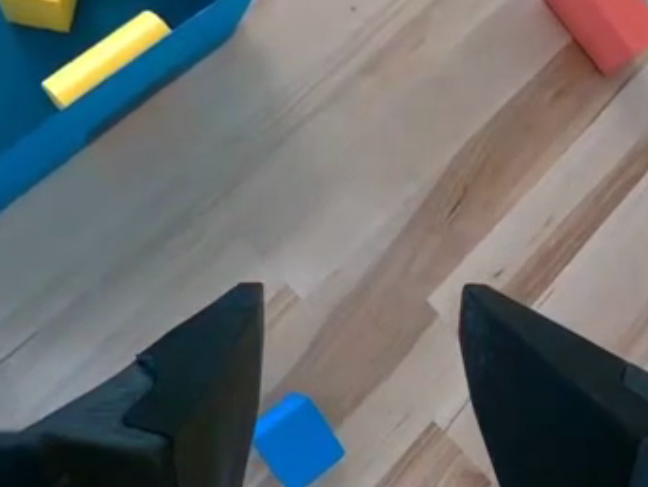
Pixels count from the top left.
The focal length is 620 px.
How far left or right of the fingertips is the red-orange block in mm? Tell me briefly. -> About 153 millimetres to the right.
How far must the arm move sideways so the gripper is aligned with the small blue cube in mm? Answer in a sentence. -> It's 18 millimetres to the left.
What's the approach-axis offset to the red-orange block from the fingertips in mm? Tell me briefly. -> Close to 268 millimetres.
